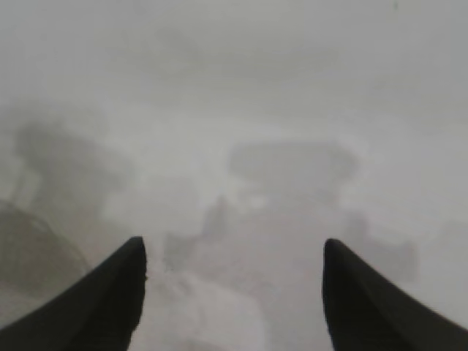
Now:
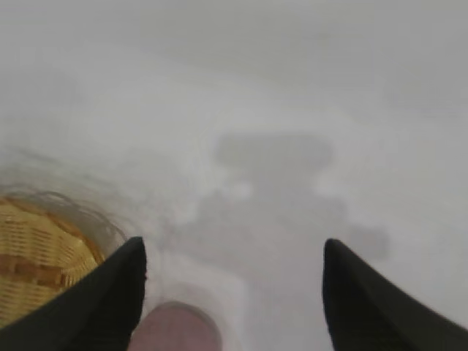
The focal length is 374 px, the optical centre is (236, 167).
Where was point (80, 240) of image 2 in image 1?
hidden
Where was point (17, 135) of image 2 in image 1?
[9, 193]
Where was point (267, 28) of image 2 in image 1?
[260, 56]
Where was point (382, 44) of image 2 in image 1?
[386, 60]
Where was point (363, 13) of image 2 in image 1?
[361, 29]
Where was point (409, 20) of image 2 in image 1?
[413, 32]
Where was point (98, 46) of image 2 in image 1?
[86, 92]
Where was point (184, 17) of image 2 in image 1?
[172, 54]
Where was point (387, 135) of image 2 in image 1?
[404, 158]
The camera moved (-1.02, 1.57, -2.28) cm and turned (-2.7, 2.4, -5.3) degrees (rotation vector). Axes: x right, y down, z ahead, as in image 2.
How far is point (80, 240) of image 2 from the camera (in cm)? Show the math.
Same point in image 1: hidden, so can't triangulate
Estimated depth ≈ 27.5 cm
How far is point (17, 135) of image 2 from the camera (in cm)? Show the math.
Same point in image 1: (9, 193)
Lens distortion: small
Corrected for the turn = (9, 193) rotated by (2.7, -2.4, 5.3) degrees = (-13, 153)
Shift in x = -13 − 17 = -30 px
Pixels from centre = -13 − 236 = -249 px
Depth = (focal length × move right − pixels from centre × move ahead) ÷ shift = (374 × (-1.02) − (-249) × (-2.28)) ÷ (-30) = (-381.48 − 567.72) ÷ (-30) = -949.2 ÷ (-30) = 31.6 cm
